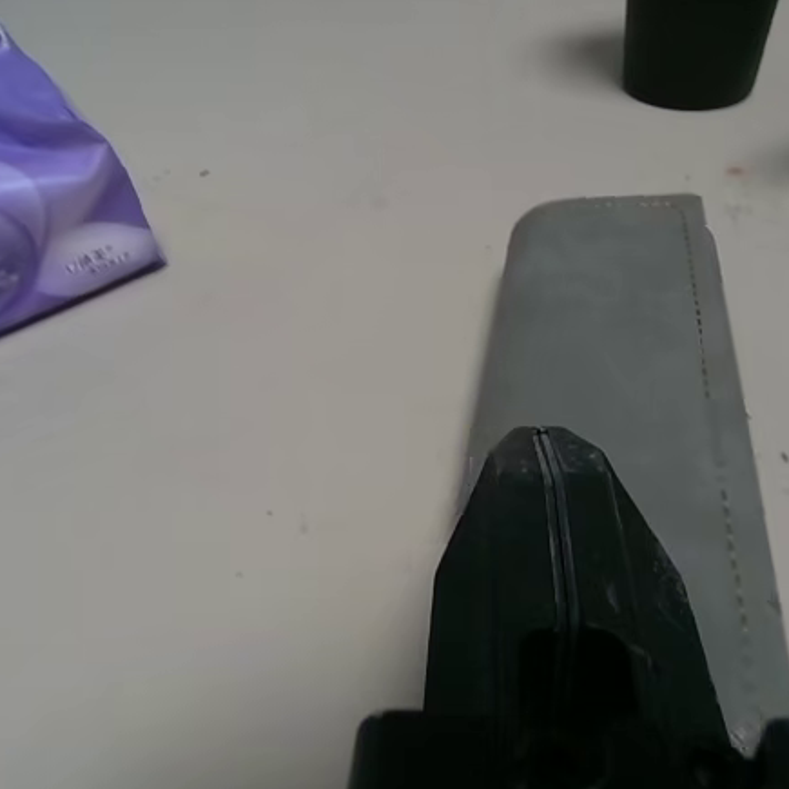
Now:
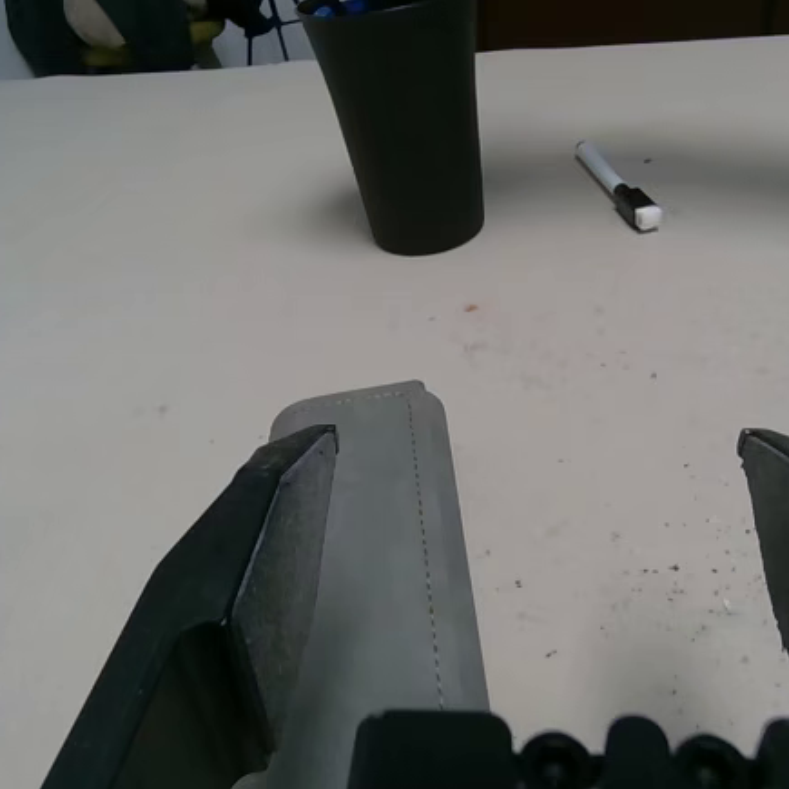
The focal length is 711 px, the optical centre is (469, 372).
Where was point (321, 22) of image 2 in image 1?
out of view
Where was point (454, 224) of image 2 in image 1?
[722, 83]
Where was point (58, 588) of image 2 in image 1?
[266, 342]
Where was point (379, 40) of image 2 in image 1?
out of view
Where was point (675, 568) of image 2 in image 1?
out of view
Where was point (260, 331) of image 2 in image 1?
[491, 148]
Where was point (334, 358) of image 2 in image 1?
[574, 189]
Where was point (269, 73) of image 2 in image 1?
out of view
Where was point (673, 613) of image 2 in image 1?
out of view
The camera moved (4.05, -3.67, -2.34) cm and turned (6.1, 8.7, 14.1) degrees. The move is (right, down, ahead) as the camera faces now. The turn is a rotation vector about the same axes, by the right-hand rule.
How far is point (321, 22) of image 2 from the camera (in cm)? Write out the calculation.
Same point in image 1: out of view, so can't triangulate
Estimated depth ≈ 28.5 cm
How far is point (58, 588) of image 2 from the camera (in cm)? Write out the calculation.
Same point in image 1: (266, 342)
Lens distortion: small
With the camera's turn undone = (266, 342) rotated by (-6.1, -8.7, -14.1) degrees = (151, 485)
Shift in y = 485 - 588 = -103 px
Pixels from centre = 485 - 372 = 113 px
Depth = (focal length × move down - pixels from centre × move ahead) / shift = (711 × (-3.67) - 113 × (-2.34)) / (-103) = (-2609.37 - (-264.42)) / (-103) = -2344.95 / (-103) = 22.8 cm
